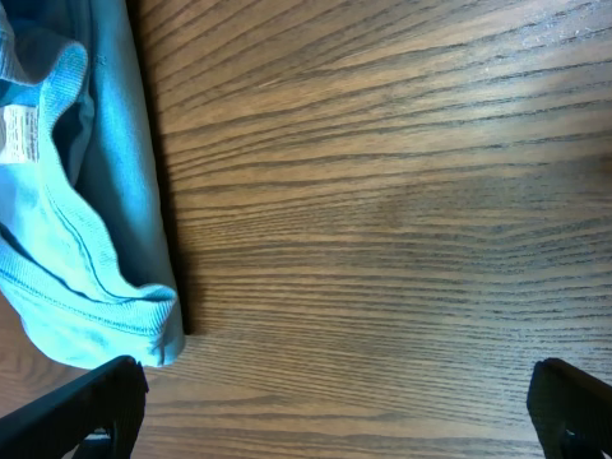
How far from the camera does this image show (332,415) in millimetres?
222

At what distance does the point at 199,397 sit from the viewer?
0.283 m

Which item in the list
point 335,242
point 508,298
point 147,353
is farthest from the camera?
point 147,353

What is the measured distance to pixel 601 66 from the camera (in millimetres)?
118

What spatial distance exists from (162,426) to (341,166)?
25.9cm

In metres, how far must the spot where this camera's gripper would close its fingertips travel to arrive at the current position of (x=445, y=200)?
0.089

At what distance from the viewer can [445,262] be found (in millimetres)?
163

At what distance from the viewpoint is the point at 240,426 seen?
26.8cm

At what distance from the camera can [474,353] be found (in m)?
0.167

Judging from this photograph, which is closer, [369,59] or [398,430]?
[369,59]

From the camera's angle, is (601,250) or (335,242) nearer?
(601,250)

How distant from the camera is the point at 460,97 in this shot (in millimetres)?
142

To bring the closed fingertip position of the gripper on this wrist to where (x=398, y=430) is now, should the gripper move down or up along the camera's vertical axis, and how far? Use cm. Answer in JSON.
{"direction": "down", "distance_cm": 6.4}

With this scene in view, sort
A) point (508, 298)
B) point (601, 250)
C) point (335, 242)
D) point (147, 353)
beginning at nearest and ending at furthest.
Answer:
point (601, 250) < point (508, 298) < point (335, 242) < point (147, 353)

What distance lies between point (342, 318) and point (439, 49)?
0.124m

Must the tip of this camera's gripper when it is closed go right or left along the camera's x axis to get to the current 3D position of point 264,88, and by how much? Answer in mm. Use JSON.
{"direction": "left", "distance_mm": 25}

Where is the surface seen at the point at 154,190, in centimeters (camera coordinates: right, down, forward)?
(-8.0, -2.1, 22.7)

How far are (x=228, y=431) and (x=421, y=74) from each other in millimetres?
248

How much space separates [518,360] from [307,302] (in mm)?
98

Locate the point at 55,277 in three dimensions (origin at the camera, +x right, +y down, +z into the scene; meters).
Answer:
(-0.132, 0.025, 0.228)

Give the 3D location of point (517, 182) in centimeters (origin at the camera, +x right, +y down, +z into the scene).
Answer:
(7.4, -1.6, 14.0)

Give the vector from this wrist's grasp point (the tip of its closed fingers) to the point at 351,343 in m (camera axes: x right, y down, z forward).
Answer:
(0.015, 0.021, 0.106)

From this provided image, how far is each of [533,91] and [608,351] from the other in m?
0.096

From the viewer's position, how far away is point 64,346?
0.251 m

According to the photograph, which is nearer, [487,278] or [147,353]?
[487,278]

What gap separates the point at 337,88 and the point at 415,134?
1.47 inches

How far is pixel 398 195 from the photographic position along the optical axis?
166mm
